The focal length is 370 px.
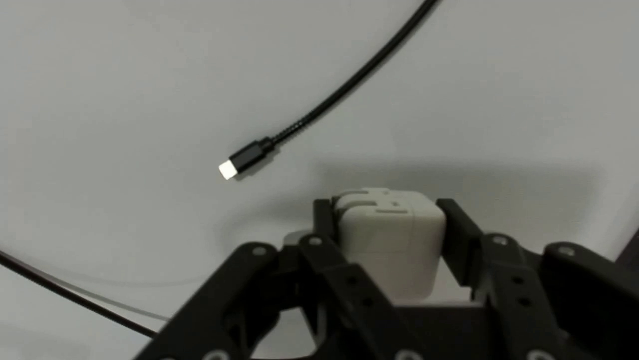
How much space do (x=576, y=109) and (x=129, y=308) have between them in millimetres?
281

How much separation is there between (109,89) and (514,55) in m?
0.17

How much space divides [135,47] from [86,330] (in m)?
0.19

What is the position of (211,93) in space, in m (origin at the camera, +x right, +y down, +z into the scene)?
(-0.045, -0.036, 0.151)

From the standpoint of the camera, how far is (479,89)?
0.579 feet

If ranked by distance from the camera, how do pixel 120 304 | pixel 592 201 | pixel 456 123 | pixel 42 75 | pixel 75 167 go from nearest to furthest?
1. pixel 42 75
2. pixel 75 167
3. pixel 456 123
4. pixel 120 304
5. pixel 592 201

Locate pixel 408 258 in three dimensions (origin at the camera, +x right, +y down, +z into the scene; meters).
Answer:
(0.036, 0.032, 0.152)

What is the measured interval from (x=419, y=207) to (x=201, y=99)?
0.10 metres

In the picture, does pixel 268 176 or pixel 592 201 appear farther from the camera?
pixel 592 201

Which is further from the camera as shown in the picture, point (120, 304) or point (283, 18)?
point (120, 304)

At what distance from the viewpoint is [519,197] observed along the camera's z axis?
0.23 meters

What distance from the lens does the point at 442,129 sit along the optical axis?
0.19m

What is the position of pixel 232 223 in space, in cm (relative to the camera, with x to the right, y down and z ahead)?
(-4.8, 2.3, 19.8)

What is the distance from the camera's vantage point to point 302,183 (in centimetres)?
19.1

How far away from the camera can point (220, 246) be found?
0.21 meters

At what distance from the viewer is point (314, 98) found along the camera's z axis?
162 mm

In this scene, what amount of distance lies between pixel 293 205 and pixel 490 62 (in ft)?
0.39

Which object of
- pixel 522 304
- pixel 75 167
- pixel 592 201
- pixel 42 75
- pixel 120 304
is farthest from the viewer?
pixel 592 201

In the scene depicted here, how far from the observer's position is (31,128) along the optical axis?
5.74 inches

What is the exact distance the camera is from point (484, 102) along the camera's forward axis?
18.2cm

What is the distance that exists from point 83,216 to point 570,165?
10.70 inches

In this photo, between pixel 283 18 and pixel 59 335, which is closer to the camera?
pixel 283 18

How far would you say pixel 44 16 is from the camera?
124 mm
